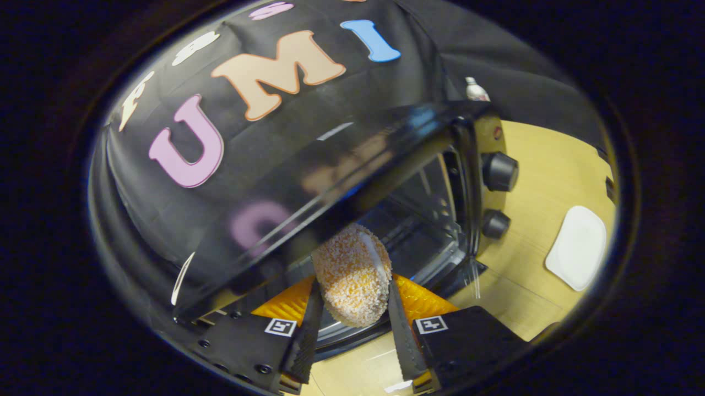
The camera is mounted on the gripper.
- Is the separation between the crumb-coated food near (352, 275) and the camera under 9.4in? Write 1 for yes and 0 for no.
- 1
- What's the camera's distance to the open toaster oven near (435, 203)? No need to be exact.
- 7in
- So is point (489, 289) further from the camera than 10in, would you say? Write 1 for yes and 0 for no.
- 0
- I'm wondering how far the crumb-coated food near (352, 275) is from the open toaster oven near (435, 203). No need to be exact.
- 5in
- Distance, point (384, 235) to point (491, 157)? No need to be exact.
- 7in
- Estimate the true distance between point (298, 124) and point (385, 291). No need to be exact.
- 21in
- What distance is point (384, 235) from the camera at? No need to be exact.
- 10in
